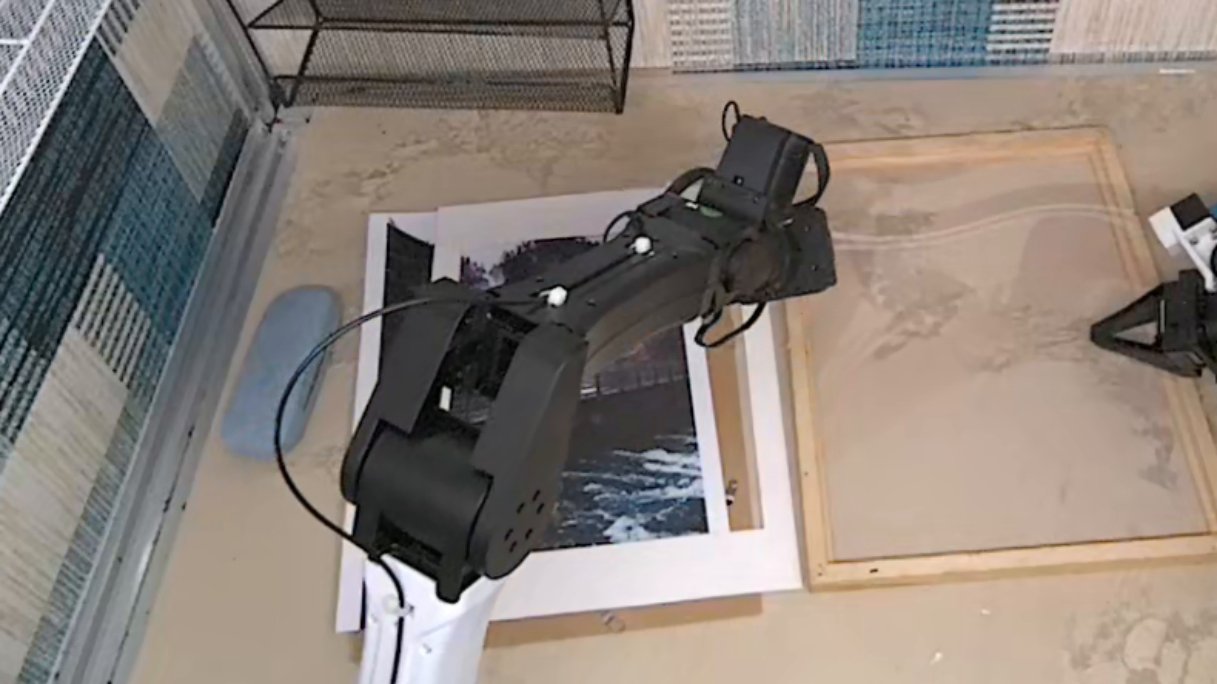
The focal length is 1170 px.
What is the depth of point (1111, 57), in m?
1.277
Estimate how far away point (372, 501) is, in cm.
57.4
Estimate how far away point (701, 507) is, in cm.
92.8
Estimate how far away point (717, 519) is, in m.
0.921
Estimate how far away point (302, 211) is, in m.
1.133
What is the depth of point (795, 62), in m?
1.268
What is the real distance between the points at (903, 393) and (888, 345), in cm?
4.9
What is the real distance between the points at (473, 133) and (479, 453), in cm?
67.8
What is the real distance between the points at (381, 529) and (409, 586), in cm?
3.2
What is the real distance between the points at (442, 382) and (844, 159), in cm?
65.8
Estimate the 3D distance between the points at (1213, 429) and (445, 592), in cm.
65.2
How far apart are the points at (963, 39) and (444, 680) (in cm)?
85.7
